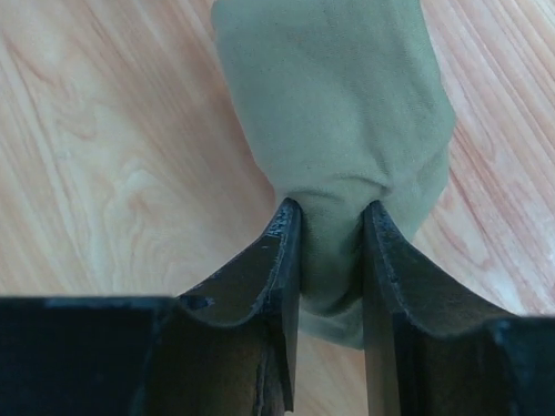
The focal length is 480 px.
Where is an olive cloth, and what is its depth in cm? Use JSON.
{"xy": [342, 105], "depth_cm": 12.4}
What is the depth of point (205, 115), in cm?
17.4
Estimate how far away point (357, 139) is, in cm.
12.7
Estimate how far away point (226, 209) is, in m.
0.171
